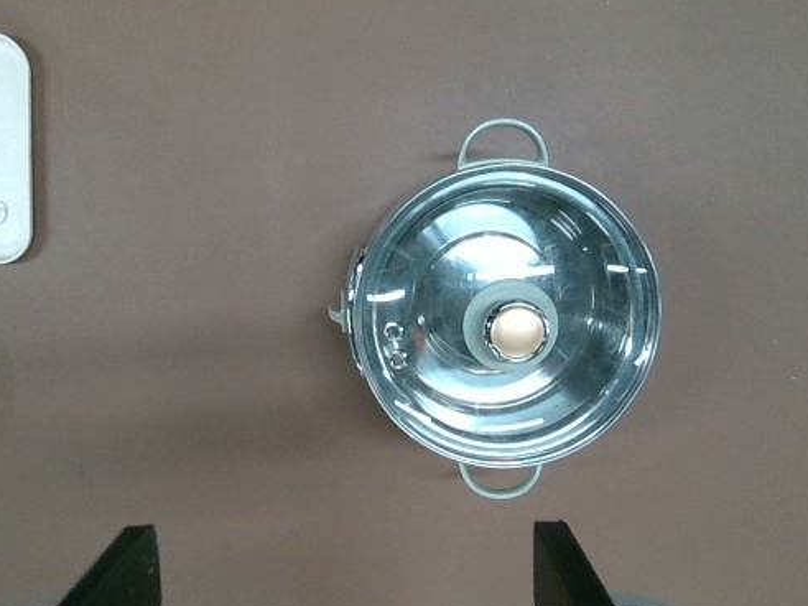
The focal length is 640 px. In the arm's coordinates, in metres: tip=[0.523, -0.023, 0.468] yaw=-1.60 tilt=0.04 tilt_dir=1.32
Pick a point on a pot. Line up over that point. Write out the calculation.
Pot: pixel (501, 312)
Spot straight below the gripper: (390, 326)
Error right in the image ≈ 0.080 m
Error up in the image ≈ 0.021 m
Image right, in the arm's axes = (cos(yaw), sin(yaw)) = (cos(-1.60), sin(-1.60)) = (-0.029, -1.000)
Image up, in the arm's axes = (-sin(yaw), cos(yaw)) = (1.000, -0.029)
Move = error right × image right + error up × image up = 0.080 × (-0.029, -1.000) + 0.021 × (1.000, -0.029) = (0.019, -0.081) m
Goal = tip + move = (0.523, -0.023) + (0.019, -0.081) = (0.542, -0.104) m
Distance to move = √(0.019² + (-0.081)²) = 0.083 m
Lined up to begin with (within 0.02 m)? 0.083 ≥ 0.02, so no
